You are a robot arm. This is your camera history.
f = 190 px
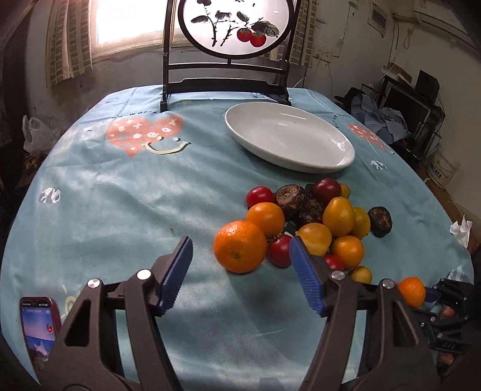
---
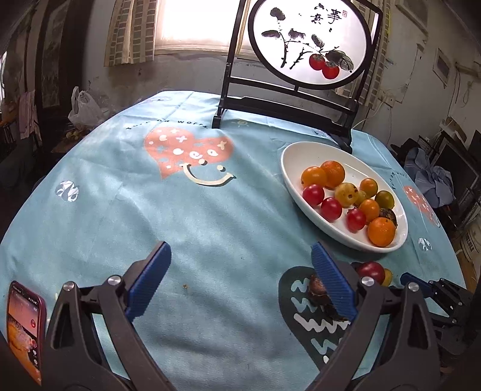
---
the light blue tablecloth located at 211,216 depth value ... 8.1in.
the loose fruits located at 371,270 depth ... 5.7in.
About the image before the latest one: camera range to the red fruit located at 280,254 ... 6.1in.
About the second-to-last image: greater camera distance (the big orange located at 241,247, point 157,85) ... Point 157,85.
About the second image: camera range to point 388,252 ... 6.6in.
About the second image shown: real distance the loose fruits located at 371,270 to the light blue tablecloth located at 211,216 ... 7.5in.
